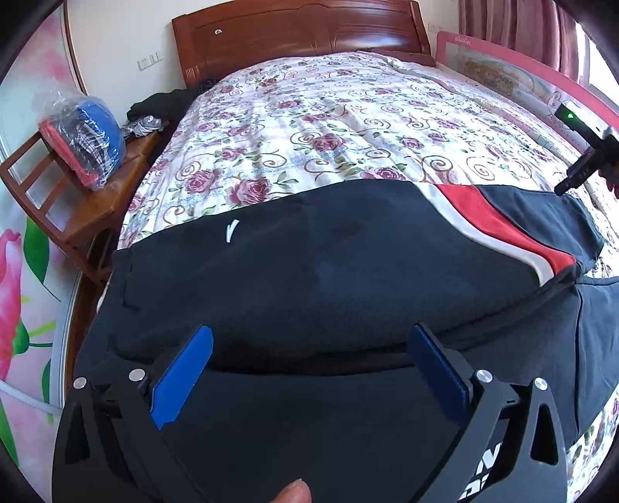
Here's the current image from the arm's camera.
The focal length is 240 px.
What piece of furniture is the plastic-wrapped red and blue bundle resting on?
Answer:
A wooden chair
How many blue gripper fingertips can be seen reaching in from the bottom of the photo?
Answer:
There are two blue gripper fingertips.
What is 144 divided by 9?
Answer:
16
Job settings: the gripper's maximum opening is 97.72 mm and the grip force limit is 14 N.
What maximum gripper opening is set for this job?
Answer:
97.72 mm
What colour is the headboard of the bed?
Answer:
The headboard is reddish brown.
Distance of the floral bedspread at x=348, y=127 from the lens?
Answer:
~41.7 centimetres
